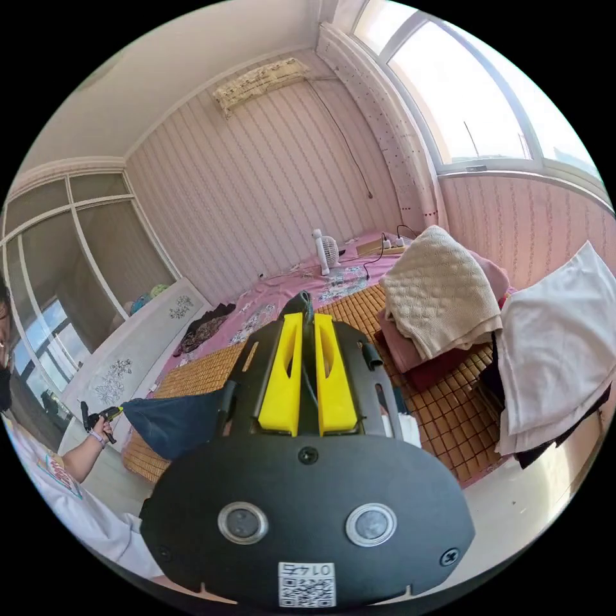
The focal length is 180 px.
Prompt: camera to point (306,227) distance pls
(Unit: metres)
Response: ~1.588 metres

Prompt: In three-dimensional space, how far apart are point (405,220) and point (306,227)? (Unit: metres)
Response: ~0.963 metres

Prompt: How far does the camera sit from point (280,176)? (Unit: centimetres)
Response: ~132.2 centimetres

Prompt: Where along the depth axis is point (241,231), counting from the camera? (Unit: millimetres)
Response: ~1580 millimetres

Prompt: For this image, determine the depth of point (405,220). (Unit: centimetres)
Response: ~144.9 centimetres

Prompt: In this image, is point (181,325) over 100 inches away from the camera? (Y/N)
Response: N

